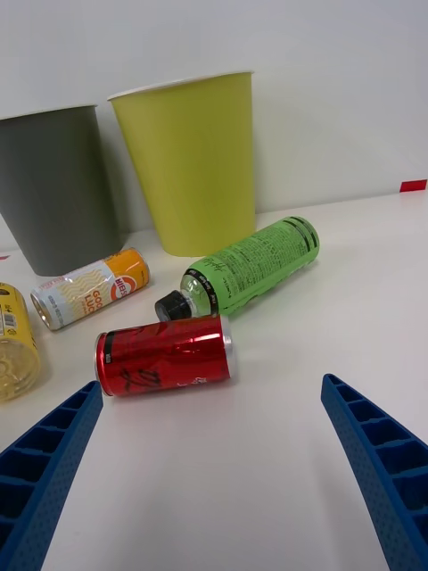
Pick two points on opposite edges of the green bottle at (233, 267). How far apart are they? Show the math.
True size ~ 5.7 cm
Endpoints: (224, 249), (249, 299)
Size in the image = sqrt((249 - 224)**2 + (299 - 249)**2) = 56 px
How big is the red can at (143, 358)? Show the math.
True size ~ 10.3 cm
Endpoints: (95, 366), (232, 345)
Size in the image = sqrt((232 - 95)**2 + (366 - 345)**2) = 139 px
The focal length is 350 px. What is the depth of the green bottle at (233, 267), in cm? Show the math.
Distance = focal length * true size / size in the image = 350 * 5.7 / 56 = 35.6 cm
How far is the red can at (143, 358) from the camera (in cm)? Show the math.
Distance = focal length * true size / size in the image = 350 * 10.3 / 139 = 25.9 cm
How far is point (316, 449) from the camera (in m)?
0.218
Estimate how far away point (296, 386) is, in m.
0.267
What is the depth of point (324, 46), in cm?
52.9
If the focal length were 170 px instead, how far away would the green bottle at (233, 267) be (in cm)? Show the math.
Distance = focal length * true size / size in the image = 170 * 5.7 / 56 = 17.3 cm
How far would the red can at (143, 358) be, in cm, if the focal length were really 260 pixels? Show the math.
Distance = focal length * true size / size in the image = 260 * 10.3 / 139 = 19.3 cm
